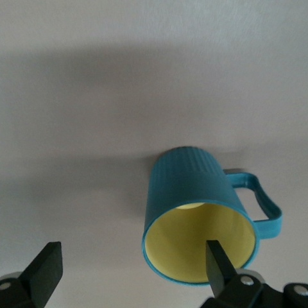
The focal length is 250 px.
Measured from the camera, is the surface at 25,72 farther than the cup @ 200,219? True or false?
false

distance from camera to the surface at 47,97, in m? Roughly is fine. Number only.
0.22

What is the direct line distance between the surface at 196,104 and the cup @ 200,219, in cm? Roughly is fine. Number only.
11

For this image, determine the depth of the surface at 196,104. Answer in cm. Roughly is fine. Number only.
23

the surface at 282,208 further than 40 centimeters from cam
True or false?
false

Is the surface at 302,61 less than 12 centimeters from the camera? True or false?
false

